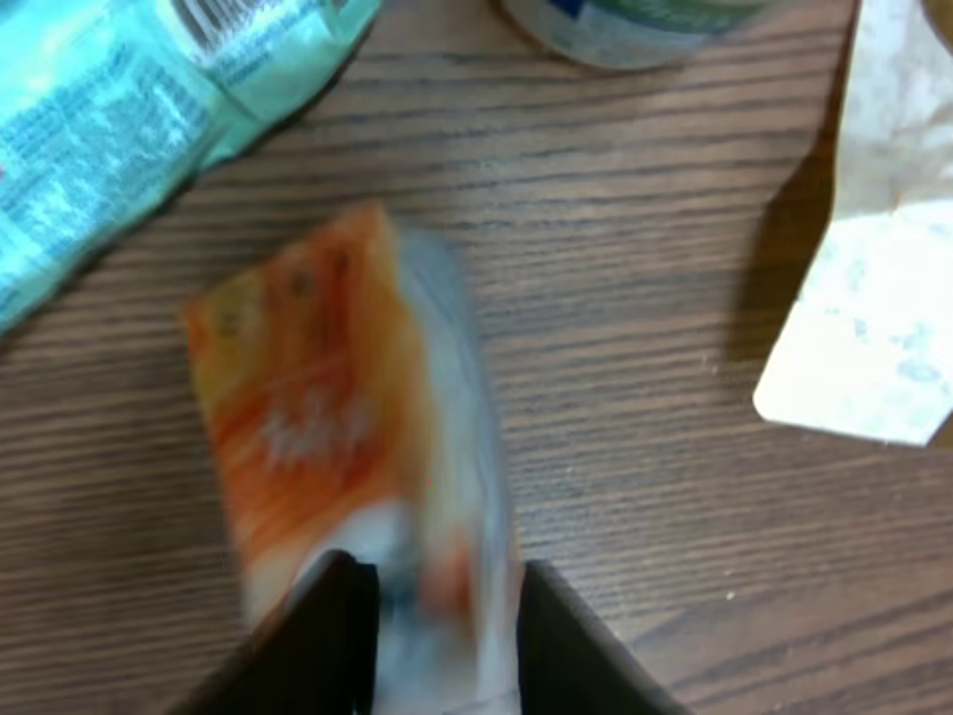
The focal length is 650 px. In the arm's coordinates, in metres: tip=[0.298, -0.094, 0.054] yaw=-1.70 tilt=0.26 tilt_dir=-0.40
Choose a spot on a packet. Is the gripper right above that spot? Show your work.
Packet: pixel (16, 118)
Going straight down, the gripper lands at: (423, 445)
Gap right in the image ≈ -0.073 m
Gap up in the image ≈ 0.070 m
Image right, in the arm's axes = (cos(yaw), sin(yaw)) = (cos(-1.70), sin(-1.70)) = (-0.129, -0.992)
Image up, in the arm's axes = (-sin(yaw), cos(yaw)) = (0.992, -0.129)
Move = gap right * image right + gap up * image up = -0.073 * (-0.129, -0.992) + 0.070 * (0.992, -0.129) = (0.079, 0.063) m
Goal = tip + move = (0.298, -0.094) + (0.079, 0.063) = (0.377, -0.031) m
Length of the move = sqrt(0.079^2 + 0.063^2) = 0.101 m
Lined up (within 0.02 m)? 0.101 >= 0.02, so no
